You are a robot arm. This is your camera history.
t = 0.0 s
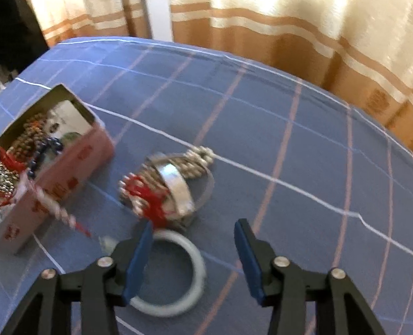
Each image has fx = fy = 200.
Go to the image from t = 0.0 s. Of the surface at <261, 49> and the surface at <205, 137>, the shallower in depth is the surface at <205, 137>.
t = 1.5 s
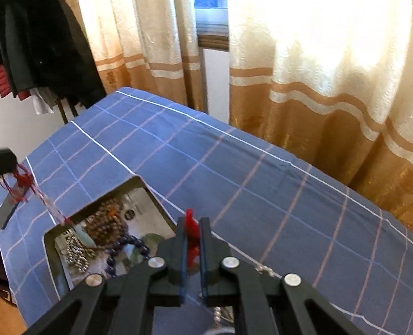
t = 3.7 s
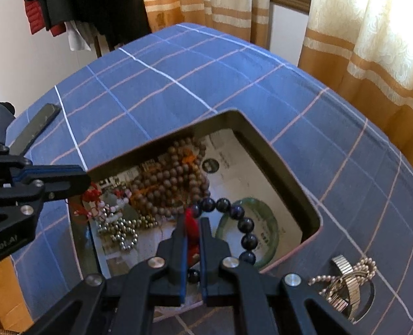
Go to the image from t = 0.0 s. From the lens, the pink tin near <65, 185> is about 17.1 centimeters away.
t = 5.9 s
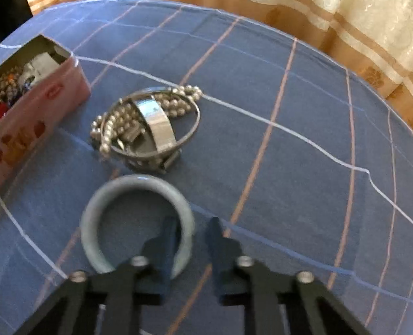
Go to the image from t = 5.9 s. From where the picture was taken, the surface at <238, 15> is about 24.8 centimeters away.
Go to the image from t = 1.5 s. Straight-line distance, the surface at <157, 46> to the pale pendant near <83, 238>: 71.9 centimeters.
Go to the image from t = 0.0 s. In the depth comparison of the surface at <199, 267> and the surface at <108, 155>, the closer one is the surface at <199, 267>.
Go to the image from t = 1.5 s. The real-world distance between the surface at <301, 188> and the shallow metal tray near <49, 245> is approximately 43.4 centimeters.
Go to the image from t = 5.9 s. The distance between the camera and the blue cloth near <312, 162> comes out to 15.3 centimeters.
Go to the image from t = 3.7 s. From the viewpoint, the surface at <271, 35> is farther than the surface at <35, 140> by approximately 41.0 centimeters.
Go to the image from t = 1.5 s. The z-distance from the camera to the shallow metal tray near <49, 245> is 23.4 centimeters.
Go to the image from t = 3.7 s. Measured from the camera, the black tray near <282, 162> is 17.1 centimeters away.
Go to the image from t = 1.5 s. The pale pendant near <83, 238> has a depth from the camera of 25.7 centimeters.
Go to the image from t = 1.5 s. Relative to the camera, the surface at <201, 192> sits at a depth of 32.7 centimeters.
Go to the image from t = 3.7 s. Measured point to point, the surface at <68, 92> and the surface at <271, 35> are 77.0 centimeters apart.
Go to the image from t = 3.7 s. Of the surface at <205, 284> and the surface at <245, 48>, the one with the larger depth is the surface at <245, 48>.
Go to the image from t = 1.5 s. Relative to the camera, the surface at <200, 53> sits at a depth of 78.5 centimeters.
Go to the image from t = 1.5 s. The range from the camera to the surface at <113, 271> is 23.5 centimeters.
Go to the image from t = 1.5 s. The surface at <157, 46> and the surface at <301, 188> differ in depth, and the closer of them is the surface at <301, 188>.
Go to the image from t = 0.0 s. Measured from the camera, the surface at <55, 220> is 16.4 centimeters away.
